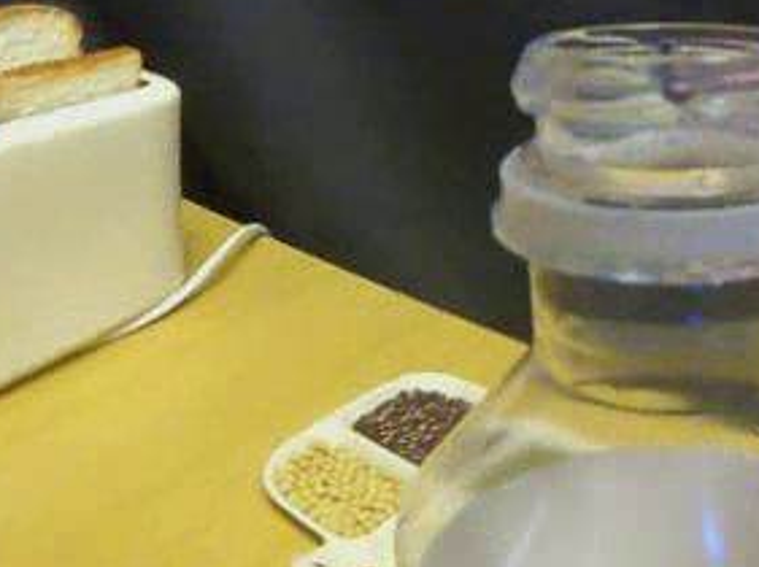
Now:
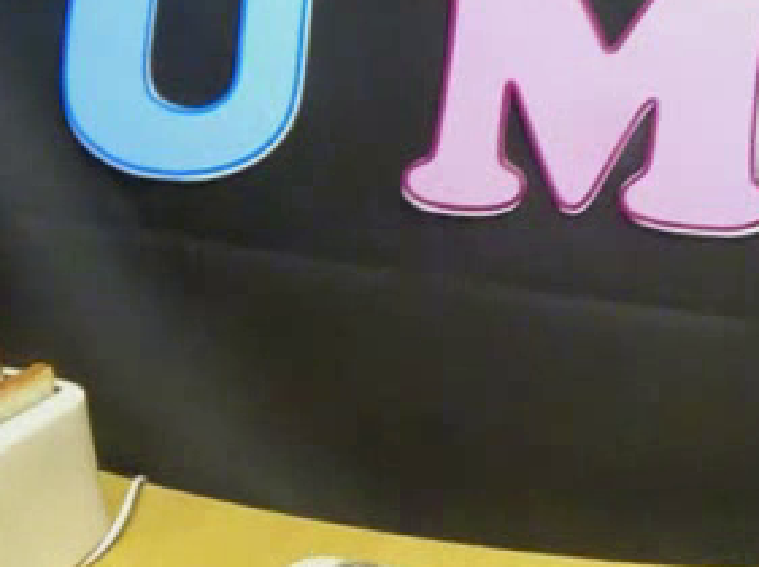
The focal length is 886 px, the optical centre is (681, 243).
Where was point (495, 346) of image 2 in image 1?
out of view
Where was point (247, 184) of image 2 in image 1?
out of view
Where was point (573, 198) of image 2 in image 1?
out of view
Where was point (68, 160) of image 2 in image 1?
out of view
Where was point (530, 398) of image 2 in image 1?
out of view
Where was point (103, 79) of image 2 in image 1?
out of view
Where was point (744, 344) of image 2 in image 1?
out of view
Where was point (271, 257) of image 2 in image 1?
out of view
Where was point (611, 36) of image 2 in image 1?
out of view
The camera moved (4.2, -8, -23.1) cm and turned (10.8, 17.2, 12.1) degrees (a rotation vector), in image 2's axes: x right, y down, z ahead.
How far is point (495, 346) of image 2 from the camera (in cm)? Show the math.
Same point in image 1: out of view, so can't triangulate
Depth by eye: about 81.4 cm
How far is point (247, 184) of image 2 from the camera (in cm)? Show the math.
Same point in image 1: out of view, so can't triangulate
Depth by eye: about 77.3 cm
